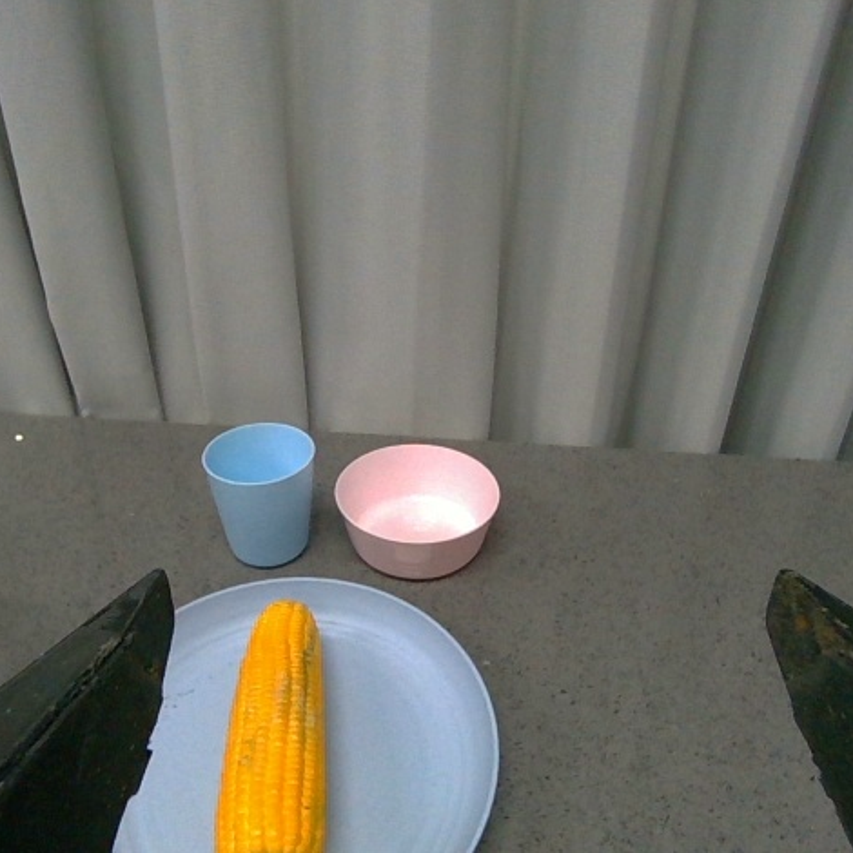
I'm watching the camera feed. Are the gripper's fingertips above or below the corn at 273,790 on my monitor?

above

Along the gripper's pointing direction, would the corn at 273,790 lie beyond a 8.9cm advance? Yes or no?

yes

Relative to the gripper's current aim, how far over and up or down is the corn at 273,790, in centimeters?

6.1cm to the left and 21.9cm down

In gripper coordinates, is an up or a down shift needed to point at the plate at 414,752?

down

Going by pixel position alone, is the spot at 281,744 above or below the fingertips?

below

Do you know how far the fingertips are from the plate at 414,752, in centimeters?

about 31.7cm

